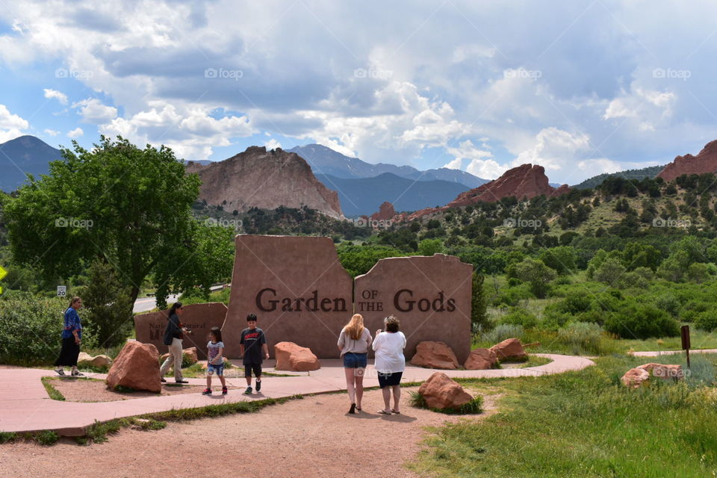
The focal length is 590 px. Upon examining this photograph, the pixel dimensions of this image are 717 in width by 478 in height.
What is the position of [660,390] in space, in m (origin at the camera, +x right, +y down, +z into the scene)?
(5.71, 2.86, 11.17)

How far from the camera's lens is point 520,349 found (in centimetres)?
1723

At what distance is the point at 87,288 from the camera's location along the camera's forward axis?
18406 millimetres

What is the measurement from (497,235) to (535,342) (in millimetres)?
59354

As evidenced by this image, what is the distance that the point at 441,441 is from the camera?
8.05 meters

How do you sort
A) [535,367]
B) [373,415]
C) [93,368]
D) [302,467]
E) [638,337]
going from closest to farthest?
[302,467] < [373,415] < [93,368] < [535,367] < [638,337]

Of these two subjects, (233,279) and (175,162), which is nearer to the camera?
(233,279)

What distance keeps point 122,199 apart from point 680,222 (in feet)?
201

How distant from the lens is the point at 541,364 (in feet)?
53.0

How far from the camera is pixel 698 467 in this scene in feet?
23.5

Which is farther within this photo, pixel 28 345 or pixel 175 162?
pixel 175 162

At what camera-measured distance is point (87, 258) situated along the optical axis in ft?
79.0

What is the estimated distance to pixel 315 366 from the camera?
1430cm

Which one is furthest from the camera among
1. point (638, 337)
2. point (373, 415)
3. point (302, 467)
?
point (638, 337)

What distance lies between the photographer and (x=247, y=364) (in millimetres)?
10727

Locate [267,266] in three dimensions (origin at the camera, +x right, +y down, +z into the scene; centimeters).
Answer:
(-251, 75, 1620)

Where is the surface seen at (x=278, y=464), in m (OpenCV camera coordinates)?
(-0.92, 2.62, 6.87)

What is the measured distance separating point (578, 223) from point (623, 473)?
72.4m

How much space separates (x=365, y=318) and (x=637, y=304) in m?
18.7

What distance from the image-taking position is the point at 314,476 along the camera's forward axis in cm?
653

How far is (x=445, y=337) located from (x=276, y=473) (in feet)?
34.0

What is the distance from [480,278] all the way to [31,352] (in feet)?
56.1

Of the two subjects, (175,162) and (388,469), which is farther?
(175,162)
